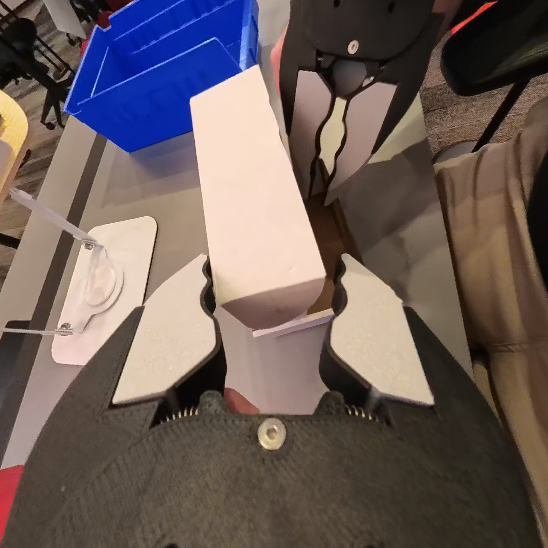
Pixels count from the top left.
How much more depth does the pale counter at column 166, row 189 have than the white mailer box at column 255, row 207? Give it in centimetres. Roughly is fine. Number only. 26
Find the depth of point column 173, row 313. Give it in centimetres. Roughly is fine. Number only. 8
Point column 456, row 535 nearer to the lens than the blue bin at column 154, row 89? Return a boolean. true
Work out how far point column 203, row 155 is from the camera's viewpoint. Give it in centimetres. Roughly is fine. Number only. 14
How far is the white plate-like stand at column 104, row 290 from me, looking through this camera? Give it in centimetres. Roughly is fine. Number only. 34
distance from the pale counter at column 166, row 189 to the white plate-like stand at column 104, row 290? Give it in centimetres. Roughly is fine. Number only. 18
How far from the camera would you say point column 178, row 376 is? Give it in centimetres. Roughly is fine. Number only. 6
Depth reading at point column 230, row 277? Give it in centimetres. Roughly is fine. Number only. 11
